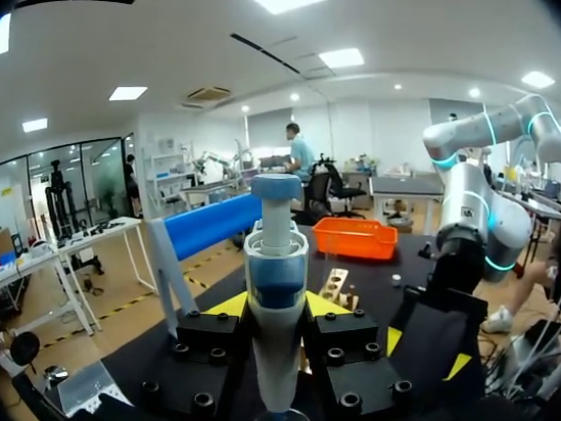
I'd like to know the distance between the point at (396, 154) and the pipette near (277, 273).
Looks like 544 cm.
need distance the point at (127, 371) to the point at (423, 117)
That's roughly 587 cm.
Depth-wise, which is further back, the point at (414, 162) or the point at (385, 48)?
Looks like the point at (414, 162).
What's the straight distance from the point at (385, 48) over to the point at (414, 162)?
Looks like 306 cm.
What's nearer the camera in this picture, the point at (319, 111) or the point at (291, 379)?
The nearer one is the point at (291, 379).
